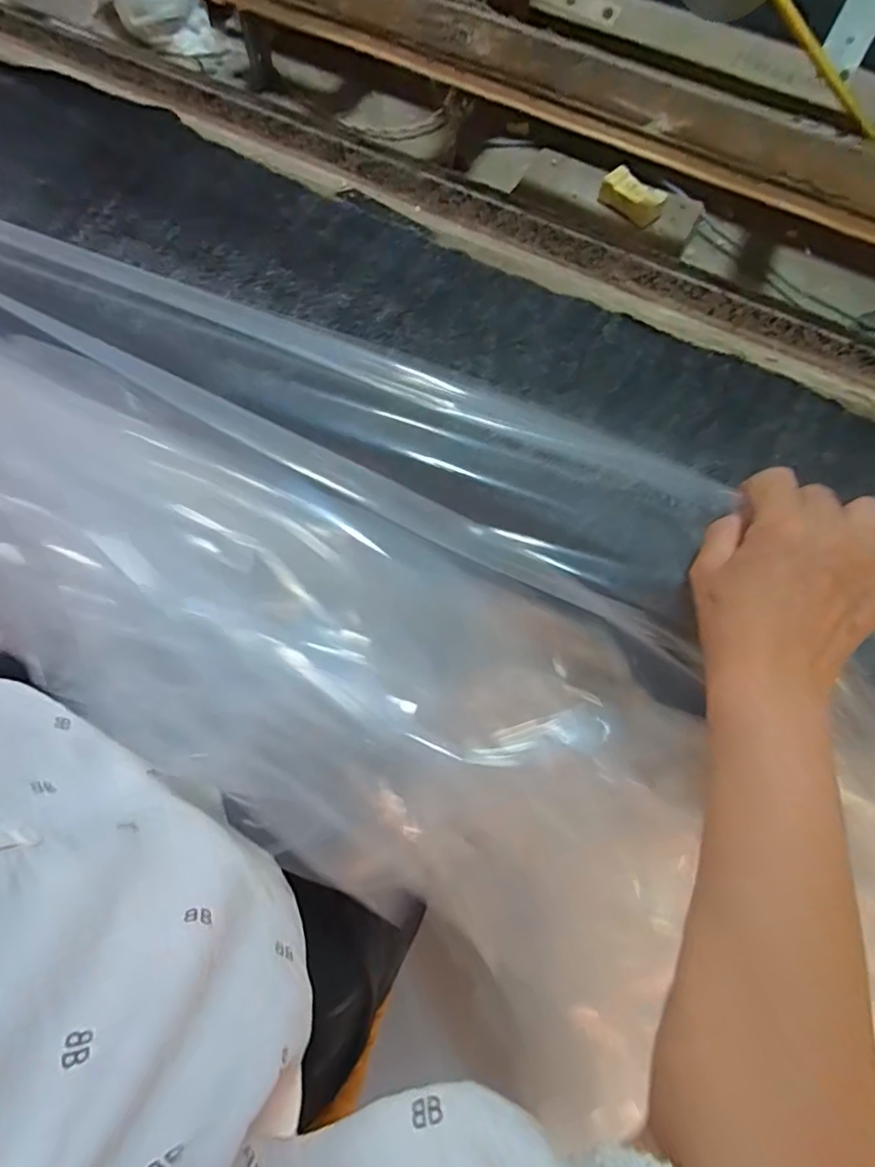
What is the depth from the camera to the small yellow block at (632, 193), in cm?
42.7
